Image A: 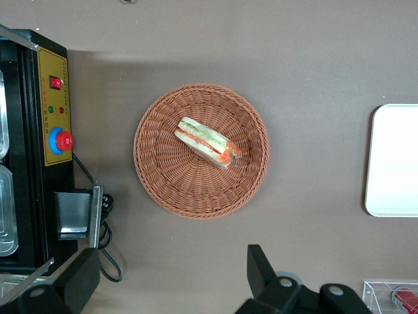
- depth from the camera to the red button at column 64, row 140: 527 mm
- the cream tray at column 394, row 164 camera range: 591 mm
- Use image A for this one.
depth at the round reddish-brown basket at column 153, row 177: 578 mm
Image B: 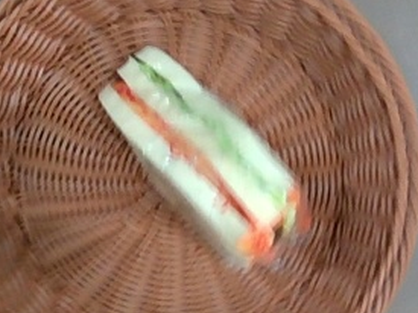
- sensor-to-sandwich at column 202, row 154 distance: 294 mm
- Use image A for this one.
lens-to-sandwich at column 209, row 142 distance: 483 mm
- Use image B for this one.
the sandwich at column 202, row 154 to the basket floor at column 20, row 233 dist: 164 mm
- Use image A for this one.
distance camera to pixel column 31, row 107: 460 mm
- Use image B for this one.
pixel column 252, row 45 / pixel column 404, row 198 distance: 132 mm
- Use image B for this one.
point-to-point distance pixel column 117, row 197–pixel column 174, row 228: 43 mm
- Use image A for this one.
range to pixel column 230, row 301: 652 mm
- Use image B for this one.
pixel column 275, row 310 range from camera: 391 mm
